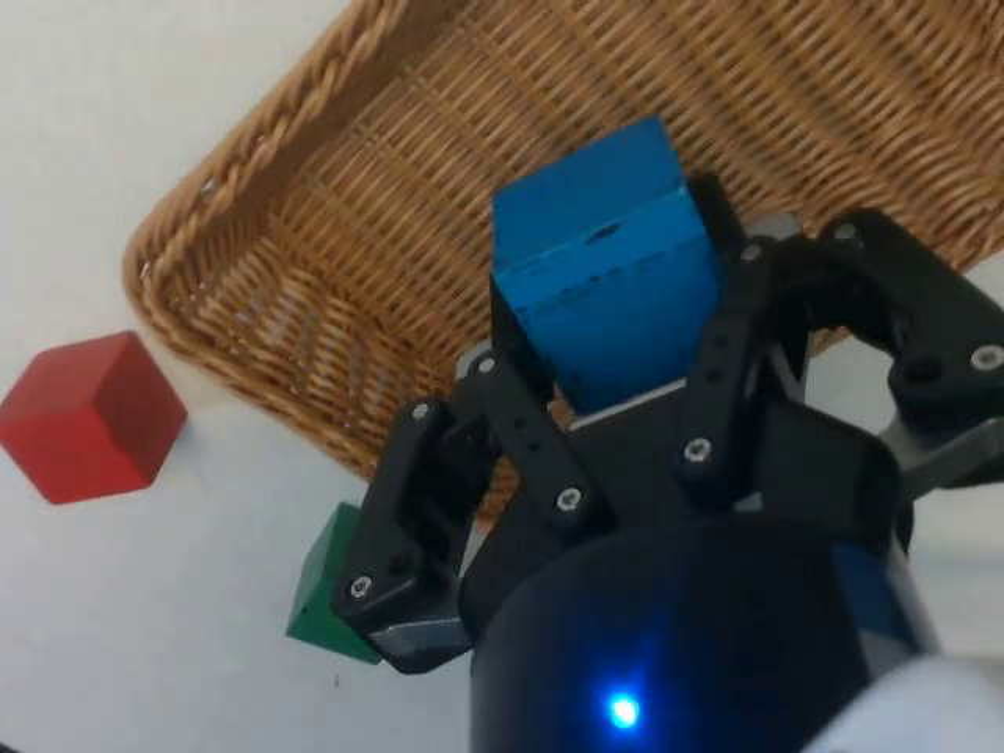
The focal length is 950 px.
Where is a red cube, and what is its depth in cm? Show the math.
Position in the image: (91, 416)
Endpoints: (74, 343), (108, 495)
Apparent size = √((108 − 74)² + (495 − 343)²) = 156 px
Real size ≈ 6.8 cm
Depth = focal length × real size ÷ apparent size = 950 × 6.8 ÷ 156 = 41.4 cm
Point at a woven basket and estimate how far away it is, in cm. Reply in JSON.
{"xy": [311, 267], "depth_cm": 37.2}
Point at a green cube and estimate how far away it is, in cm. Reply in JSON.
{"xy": [316, 626], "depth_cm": 45.7}
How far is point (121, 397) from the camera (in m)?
0.396
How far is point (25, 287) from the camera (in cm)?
40.4
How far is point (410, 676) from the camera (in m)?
0.566
